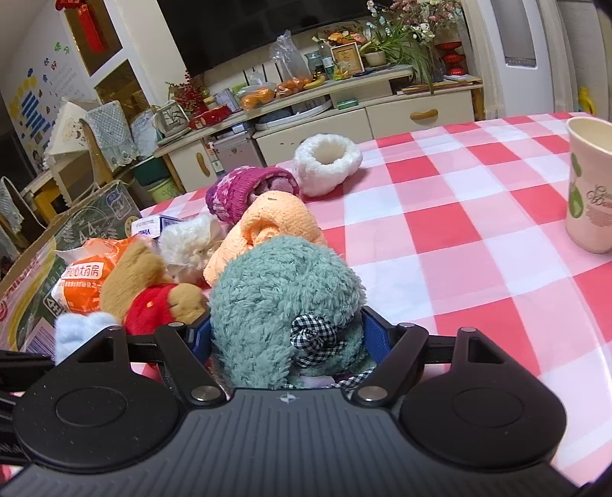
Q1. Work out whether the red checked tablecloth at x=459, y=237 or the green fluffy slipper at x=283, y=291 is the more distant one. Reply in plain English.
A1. Comparing the green fluffy slipper at x=283, y=291 and the red checked tablecloth at x=459, y=237, the more distant object is the red checked tablecloth.

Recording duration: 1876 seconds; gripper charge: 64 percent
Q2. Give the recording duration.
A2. The recording duration is 1876 seconds.

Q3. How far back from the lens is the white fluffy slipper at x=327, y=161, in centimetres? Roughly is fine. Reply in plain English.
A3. The distance from the camera to the white fluffy slipper at x=327, y=161 is 29cm.

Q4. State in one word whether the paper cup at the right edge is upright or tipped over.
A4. Upright

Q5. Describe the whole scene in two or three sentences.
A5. A black gripper is in front of a fluffy grey-green item with a checked bow, on a table with a red and white checked cloth. Other soft, fuzzy items in peach, purple, white and brown are gathered behind and beside it, with a paper cup on the right. In the background, a cabinet holds plants, bags and assorted household items beneath a dark screen.

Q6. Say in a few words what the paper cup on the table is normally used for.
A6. Holding drinks

